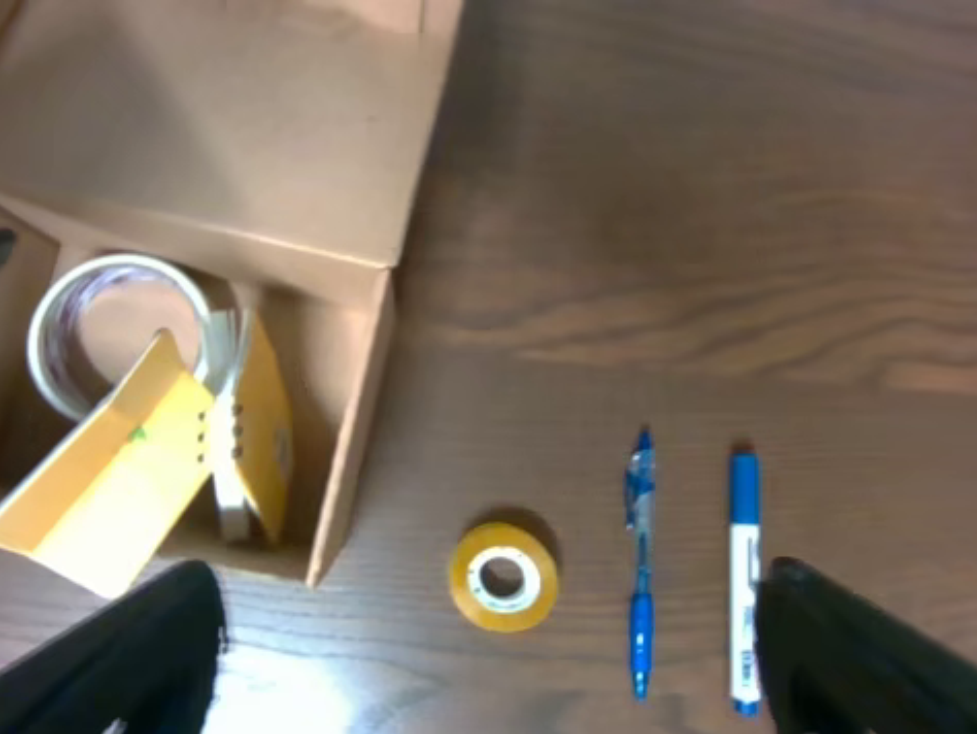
In this wrist-cam shot, should you move up or down to point straight at the box seen at (x=194, y=132)?
A: up
B: down
Answer: A
I want to know the distance between the gripper fingertips and the pen seen at (x=639, y=481).
A: 291 mm
B: 38 mm
C: 75 mm
D: 148 mm
Answer: A
Would the gripper have to move left or right to meet the box seen at (x=194, y=132)?
A: left
B: right
Answer: A
Advance the TCP 100 mm along its approach direction: would it remain short of the box seen at (x=194, y=132)?
A: No
B: Yes
Answer: B
